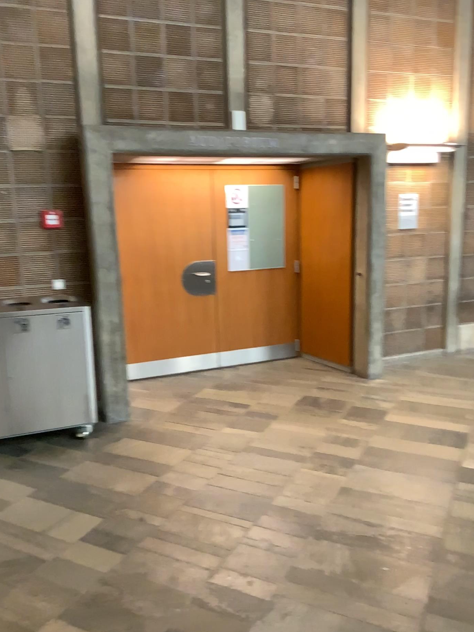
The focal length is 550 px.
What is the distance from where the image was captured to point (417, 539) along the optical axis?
270 centimetres

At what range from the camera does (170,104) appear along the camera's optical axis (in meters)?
4.43

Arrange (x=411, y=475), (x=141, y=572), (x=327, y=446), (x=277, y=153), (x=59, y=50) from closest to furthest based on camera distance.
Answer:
1. (x=141, y=572)
2. (x=411, y=475)
3. (x=327, y=446)
4. (x=59, y=50)
5. (x=277, y=153)

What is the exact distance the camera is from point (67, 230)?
430 centimetres

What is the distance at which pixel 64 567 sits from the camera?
2.57 metres

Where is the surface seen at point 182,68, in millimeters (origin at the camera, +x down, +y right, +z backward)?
(-2015, -439, -4423)

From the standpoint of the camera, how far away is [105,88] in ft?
13.8

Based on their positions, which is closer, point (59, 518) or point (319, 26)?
point (59, 518)

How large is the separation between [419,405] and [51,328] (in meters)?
2.94

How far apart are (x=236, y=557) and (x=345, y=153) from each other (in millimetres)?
3523

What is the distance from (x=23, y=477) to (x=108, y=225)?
1854 millimetres

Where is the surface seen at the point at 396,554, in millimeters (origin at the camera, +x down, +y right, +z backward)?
(1126, 753, -2585)

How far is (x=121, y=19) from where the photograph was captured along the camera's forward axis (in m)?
4.18

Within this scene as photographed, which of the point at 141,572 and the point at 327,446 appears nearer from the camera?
the point at 141,572

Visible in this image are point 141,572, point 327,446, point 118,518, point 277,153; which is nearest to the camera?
point 141,572

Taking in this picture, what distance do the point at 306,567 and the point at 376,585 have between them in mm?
316

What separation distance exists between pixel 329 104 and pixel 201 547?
3.89 metres

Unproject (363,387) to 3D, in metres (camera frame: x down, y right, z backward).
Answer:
(0.65, 1.15, -4.98)

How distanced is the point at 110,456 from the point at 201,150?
2426 mm

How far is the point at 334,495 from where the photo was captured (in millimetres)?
3128

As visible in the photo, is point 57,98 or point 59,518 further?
point 57,98

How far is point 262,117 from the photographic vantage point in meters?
4.73

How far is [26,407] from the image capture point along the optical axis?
3845mm
